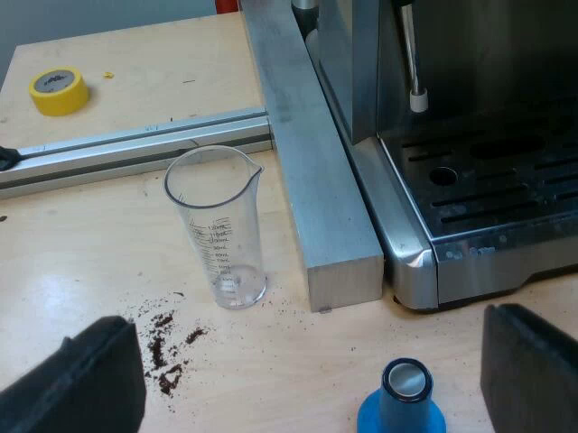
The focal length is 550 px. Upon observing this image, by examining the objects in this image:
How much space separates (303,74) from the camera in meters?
0.503

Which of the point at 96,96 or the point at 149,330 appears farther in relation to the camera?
the point at 96,96

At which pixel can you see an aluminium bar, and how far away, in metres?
(316, 153), 0.426 metres

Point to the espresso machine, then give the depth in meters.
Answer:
[452, 135], 0.415 meters

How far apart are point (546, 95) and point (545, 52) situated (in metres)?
0.040

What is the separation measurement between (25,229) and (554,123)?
43.4cm

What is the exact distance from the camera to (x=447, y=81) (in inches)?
15.78

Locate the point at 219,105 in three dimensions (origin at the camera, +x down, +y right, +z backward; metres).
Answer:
(-0.130, -0.080, -0.571)

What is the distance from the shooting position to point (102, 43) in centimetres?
67.9

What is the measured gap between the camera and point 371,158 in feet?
1.352

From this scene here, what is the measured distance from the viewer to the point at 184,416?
0.344 meters

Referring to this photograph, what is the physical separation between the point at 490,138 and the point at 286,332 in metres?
0.208

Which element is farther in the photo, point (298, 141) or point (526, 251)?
point (298, 141)

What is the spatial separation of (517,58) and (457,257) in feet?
0.537

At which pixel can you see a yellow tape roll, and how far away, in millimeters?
(59, 89), 566 millimeters

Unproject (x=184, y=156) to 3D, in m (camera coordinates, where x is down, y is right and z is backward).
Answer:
(-0.046, -0.069, -0.341)

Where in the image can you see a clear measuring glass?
(221, 231)

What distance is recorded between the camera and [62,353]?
0.326 feet

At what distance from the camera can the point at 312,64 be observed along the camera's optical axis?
0.515 metres

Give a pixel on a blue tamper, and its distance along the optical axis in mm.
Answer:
(404, 397), 267 mm

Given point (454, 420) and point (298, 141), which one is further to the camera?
point (298, 141)

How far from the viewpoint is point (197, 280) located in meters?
0.416
